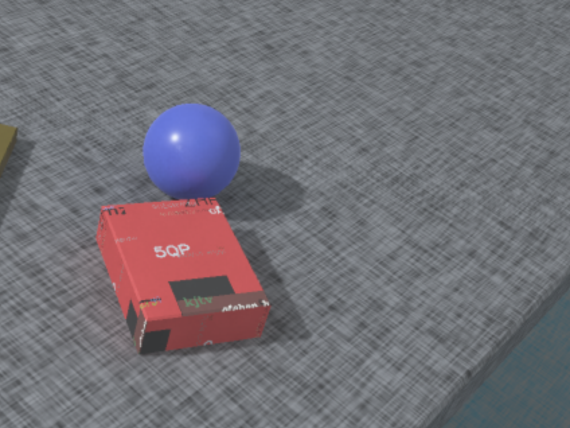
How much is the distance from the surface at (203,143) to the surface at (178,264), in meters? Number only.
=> 0.059
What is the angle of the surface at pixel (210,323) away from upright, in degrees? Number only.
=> 0
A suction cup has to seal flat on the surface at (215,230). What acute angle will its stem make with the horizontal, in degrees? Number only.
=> 90
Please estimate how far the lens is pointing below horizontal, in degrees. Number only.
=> 38
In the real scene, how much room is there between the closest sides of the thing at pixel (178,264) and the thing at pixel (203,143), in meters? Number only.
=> 0.006
